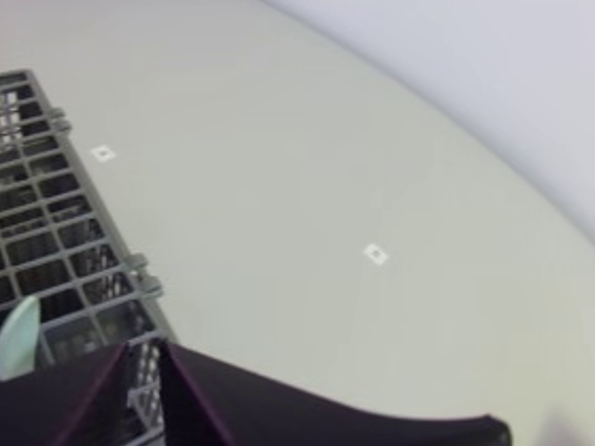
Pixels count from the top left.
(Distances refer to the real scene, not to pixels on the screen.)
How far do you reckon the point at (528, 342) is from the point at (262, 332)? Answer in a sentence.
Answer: A straight line from the point at (528, 342) to the point at (262, 332) would be 23.5 cm long.
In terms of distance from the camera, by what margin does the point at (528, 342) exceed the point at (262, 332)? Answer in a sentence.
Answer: The depth of the point at (528, 342) exceeds that of the point at (262, 332) by 6.5 cm.
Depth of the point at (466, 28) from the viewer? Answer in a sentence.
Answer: The camera is separated from the point at (466, 28) by 51.7 cm.
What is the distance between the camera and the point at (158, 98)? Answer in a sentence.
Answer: Measured from the camera, the point at (158, 98) is 43.4 cm away.
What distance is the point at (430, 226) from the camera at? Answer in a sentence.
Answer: The distance between the lens and the point at (430, 226) is 42.3 cm.
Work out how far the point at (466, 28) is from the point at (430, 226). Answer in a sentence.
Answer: The 3D distance between the point at (466, 28) and the point at (430, 226) comes to 25.9 cm.
